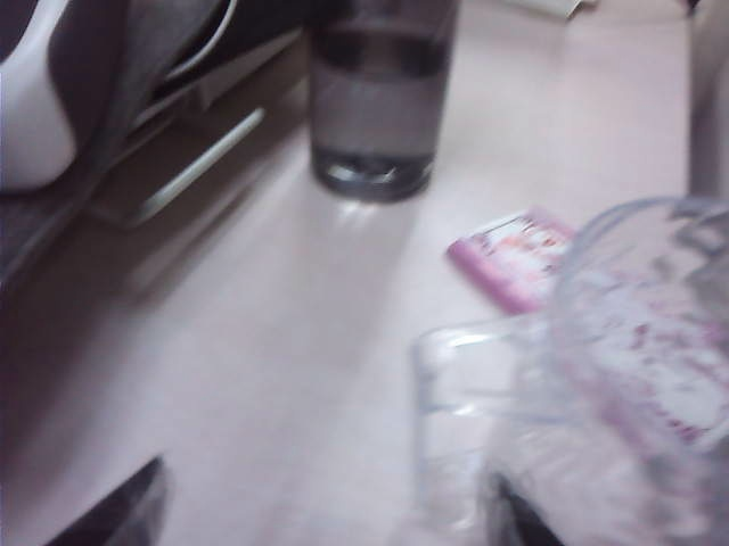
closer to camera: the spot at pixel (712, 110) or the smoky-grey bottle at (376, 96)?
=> smoky-grey bottle at (376, 96)
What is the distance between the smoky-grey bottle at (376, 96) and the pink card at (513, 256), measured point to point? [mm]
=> 97
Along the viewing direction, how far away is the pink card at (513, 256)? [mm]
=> 239
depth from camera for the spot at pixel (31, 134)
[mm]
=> 146
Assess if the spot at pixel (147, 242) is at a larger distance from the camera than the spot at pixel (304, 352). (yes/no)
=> yes
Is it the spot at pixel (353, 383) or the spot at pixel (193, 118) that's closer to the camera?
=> spot at pixel (353, 383)
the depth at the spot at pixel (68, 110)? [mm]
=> 156
